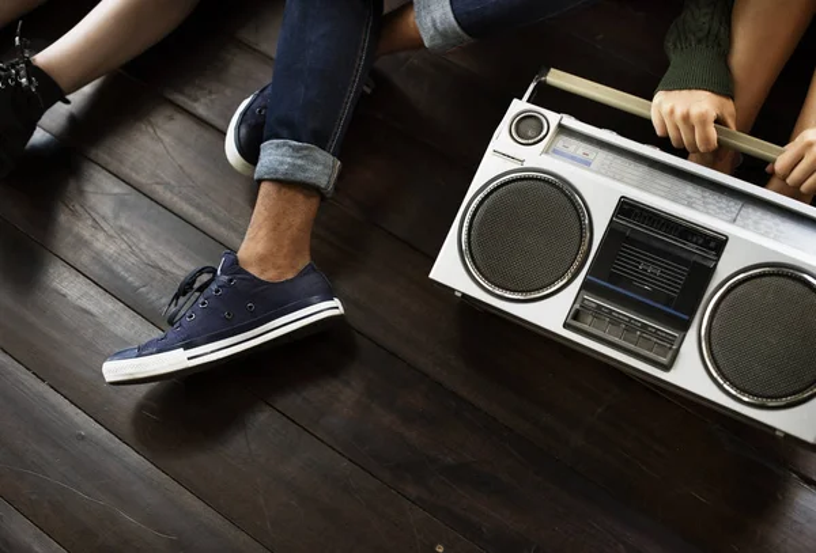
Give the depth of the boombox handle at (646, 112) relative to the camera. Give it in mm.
The boombox handle at (646, 112) is at a depth of 1487 millimetres.

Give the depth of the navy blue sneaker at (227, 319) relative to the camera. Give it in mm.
The navy blue sneaker at (227, 319) is at a depth of 1552 millimetres.

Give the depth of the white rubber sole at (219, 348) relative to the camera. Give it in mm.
The white rubber sole at (219, 348) is at a depth of 1555 millimetres.

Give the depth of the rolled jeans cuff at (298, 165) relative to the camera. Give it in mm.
The rolled jeans cuff at (298, 165) is at a depth of 1528 millimetres.

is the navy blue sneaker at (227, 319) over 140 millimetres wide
nope

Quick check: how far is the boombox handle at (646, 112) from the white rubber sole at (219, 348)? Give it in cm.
The 3D distance between the boombox handle at (646, 112) and the white rubber sole at (219, 348) comes to 56.5 centimetres.

